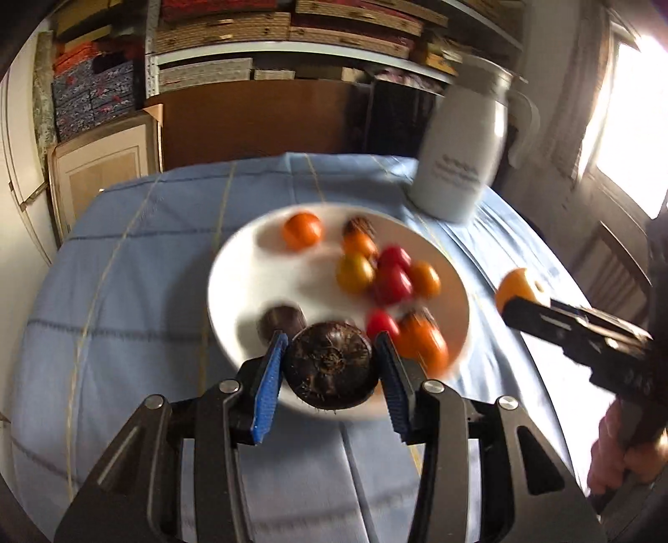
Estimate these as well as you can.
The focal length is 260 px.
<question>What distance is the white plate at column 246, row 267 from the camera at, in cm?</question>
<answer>25.5 centimetres.</answer>
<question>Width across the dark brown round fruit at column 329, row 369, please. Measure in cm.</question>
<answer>4.0 centimetres.</answer>
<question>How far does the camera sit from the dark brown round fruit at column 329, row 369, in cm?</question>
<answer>10.2 centimetres.</answer>
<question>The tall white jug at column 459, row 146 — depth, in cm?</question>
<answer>32.6 centimetres.</answer>
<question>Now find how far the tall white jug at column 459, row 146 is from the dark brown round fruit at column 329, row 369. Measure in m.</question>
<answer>0.384 metres.</answer>
